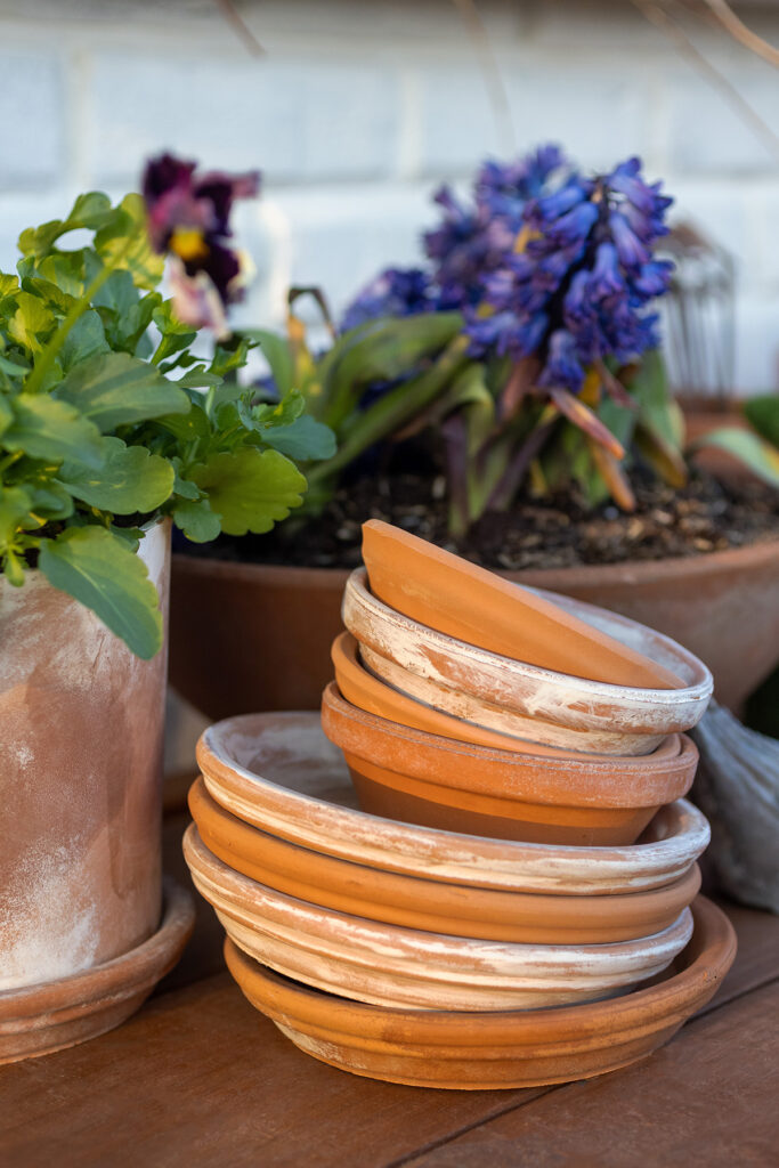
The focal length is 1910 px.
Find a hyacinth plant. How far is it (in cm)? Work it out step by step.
Position in the image: (510, 342)
Opposite edges: (310, 476), (665, 230)
Apparent span = √((665 − 310)² + (476 − 230)²) = 432 px
Physical span ≈ 15.3 cm
Depth = focal length × physical span ÷ apparent span = 1910 × 15.3 ÷ 432 = 67.6 cm
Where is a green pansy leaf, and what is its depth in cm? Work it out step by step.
Position in the image: (106, 584)
Opposite edges: (58, 535), (161, 643)
Apparent span = √((161 − 58)² + (643 − 535)²) = 149 px
Physical span ≈ 3.6 cm
Depth = focal length × physical span ÷ apparent span = 1910 × 3.6 ÷ 149 = 46.1 cm
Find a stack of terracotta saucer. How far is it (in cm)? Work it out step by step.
Position in the image: (470, 846)
Opposite edges: (189, 861), (703, 833)
Apparent span = √((703 − 189)² + (861 − 833)²) = 515 px
Physical span ≈ 13.1 cm
Depth = focal length × physical span ÷ apparent span = 1910 × 13.1 ÷ 515 = 48.6 cm
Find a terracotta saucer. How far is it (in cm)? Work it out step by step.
Position in the image: (331, 825)
Opposite edges: (201, 769), (678, 877)
Apparent span = √((678 − 201)² + (877 − 769)²) = 489 px
Physical span ≈ 12.4 cm
Depth = focal length × physical span ÷ apparent span = 1910 × 12.4 ÷ 489 = 48.4 cm
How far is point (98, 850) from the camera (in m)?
0.514
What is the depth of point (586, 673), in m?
0.486
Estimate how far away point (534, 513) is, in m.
0.685
